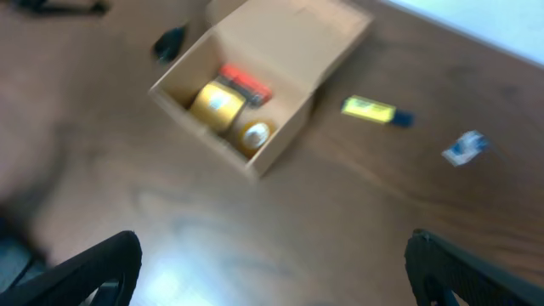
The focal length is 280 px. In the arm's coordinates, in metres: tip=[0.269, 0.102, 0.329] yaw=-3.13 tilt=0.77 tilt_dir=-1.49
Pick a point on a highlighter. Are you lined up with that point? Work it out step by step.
Highlighter: at (376, 111)
Where the gripper would land, going straight down: (284, 250)
Gap right in the picture: about 0.157 m
Gap up in the picture: about 0.220 m
Picture right, in the arm's axes = (cos(yaw), sin(yaw)) = (cos(-3.13), sin(-3.13)) = (-1.000, -0.012)
Picture up, in the arm's axes = (-sin(yaw), cos(yaw)) = (0.012, -1.000)
Move = gap right * picture right + gap up * picture up = 0.157 * (-1.000, -0.012) + 0.220 * (0.012, -1.000) = (-0.154, -0.222) m
Goal = tip + move = (0.269, 0.102) + (-0.154, -0.222) = (0.115, -0.120) m
Length of the move = sqrt((-0.154)^2 + (-0.222)^2) = 0.270 m
Lined up (within 0.02 m)? 0.270 >= 0.02, so no
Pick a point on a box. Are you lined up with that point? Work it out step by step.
Box: at (293, 34)
Where the gripper would land, going straight down: (284, 250)
Gap right in the picture: about 0.019 m
Gap up in the picture: about 0.314 m
Picture right, in the arm's axes = (cos(yaw), sin(yaw)) = (cos(-3.13), sin(-3.13)) = (-1.000, -0.012)
Picture up, in the arm's axes = (-sin(yaw), cos(yaw)) = (0.012, -1.000)
Move = gap right * picture right + gap up * picture up = 0.019 * (-1.000, -0.012) + 0.314 * (0.012, -1.000) = (-0.015, -0.314) m
Goal = tip + move = (0.269, 0.102) + (-0.015, -0.314) = (0.254, -0.212) m
Length of the move = sqrt((-0.015)^2 + (-0.314)^2) = 0.314 m
Lined up (within 0.02 m)? 0.314 >= 0.02, so no
